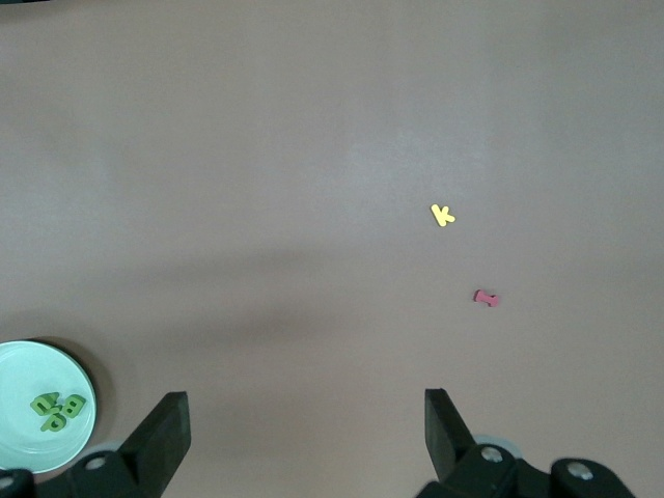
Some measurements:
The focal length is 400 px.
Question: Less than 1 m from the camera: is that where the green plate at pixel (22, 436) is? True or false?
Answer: True

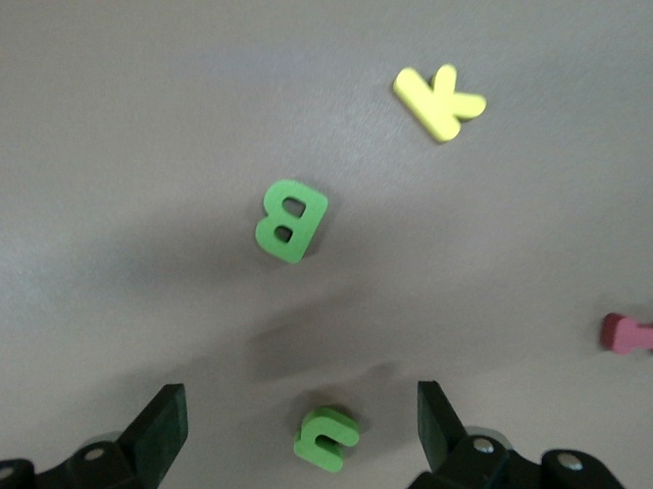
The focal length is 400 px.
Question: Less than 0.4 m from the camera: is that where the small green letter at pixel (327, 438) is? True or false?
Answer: True

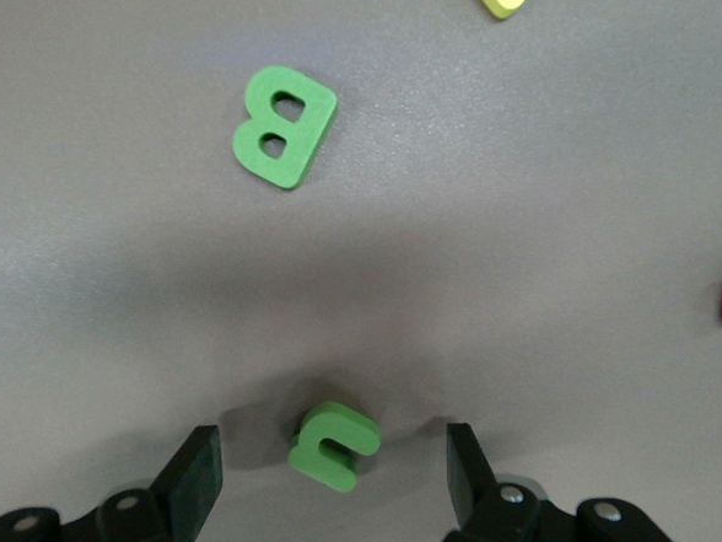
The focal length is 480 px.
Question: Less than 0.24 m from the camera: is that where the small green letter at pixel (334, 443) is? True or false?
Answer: True

